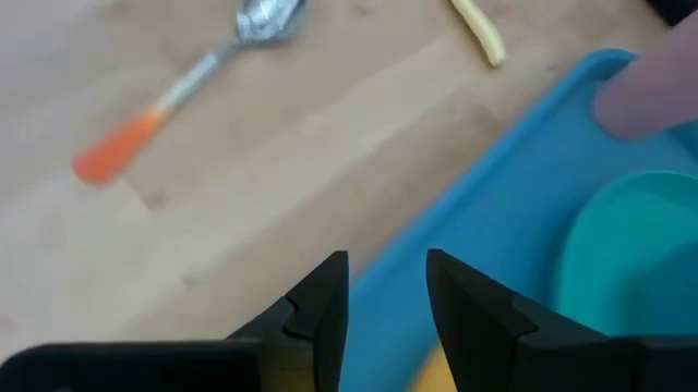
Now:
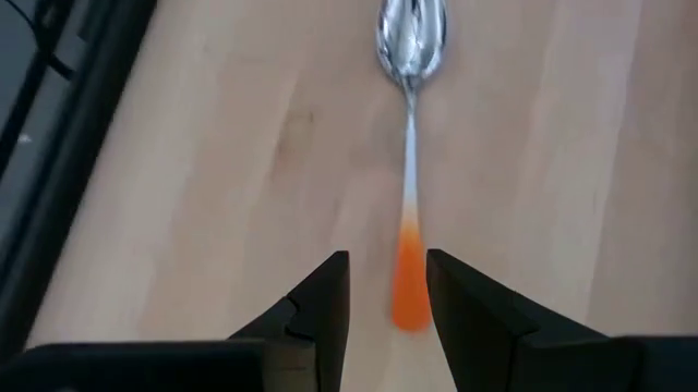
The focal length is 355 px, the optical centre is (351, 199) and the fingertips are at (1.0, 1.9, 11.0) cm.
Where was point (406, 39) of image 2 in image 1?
[258, 1]
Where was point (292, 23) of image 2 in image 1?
out of view
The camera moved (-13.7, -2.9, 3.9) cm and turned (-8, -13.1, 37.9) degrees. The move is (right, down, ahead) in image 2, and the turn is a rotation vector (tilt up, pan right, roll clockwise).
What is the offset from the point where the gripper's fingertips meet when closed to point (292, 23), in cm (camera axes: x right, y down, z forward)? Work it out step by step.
In image 1: out of view, so can't triangulate
Depth ≈ 23.2 cm
Right of the camera = (x − centre x) × depth ÷ focal length = (292 − 351) × 23.2 ÷ 355 = -3.9 cm
Down from the camera = (y − centre y) × depth ÷ focal length = (23 − 199) × 23.2 ÷ 355 = -11.5 cm
From the fingertips = (right, down, depth) − fingertips = (-3.9, -11.5, 23.2) − (1.0, 1.9, 11.0) = (-4.9, -13.4, 12.2) cm
Between the fingers? no
